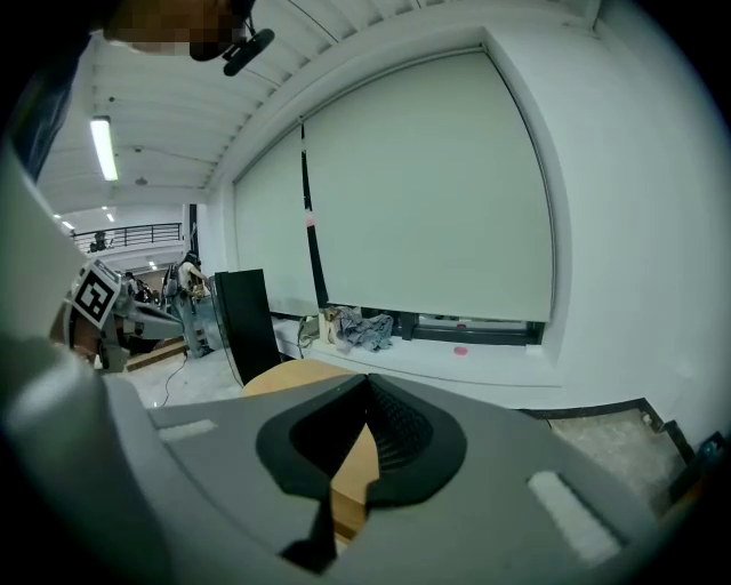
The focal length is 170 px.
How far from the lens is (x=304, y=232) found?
4.861 feet

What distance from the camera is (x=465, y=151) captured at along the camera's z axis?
731 mm

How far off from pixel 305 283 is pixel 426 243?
1.171m

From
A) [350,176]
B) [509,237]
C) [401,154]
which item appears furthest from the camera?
[350,176]

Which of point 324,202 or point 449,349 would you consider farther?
point 324,202

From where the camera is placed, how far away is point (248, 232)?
201.9 centimetres

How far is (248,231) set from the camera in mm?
2021

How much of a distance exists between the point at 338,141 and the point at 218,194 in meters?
2.387

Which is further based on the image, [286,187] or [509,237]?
[286,187]

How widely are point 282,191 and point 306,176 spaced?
34.2cm

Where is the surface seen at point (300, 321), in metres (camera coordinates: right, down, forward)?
(-0.614, 0.310, 1.490)

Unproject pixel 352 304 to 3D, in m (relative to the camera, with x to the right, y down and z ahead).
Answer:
(-0.132, 0.140, 1.417)

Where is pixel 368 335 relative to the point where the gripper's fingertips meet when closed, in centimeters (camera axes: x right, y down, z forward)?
(0.8, 28.3, 107.3)

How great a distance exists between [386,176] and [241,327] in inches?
60.16

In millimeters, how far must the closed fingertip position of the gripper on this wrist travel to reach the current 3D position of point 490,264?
992

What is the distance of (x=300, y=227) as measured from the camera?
1490 mm

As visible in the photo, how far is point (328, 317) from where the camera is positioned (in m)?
1.309

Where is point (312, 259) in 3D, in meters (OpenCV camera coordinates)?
(-0.509, -0.253, 1.508)

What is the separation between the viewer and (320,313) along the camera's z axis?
1.338m

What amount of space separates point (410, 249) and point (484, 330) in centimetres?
81.9

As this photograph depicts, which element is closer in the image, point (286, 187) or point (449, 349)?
point (449, 349)

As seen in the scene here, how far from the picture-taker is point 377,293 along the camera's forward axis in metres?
1.263

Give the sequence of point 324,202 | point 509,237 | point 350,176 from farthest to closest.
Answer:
point 324,202
point 350,176
point 509,237

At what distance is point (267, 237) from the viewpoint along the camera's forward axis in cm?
179.0

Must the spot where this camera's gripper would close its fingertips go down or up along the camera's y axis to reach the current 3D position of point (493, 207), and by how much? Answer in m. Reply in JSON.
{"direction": "up", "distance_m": 0.478}

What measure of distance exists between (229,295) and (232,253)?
67.24 inches

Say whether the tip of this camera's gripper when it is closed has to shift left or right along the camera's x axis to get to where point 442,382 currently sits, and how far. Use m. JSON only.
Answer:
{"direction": "right", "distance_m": 0.434}
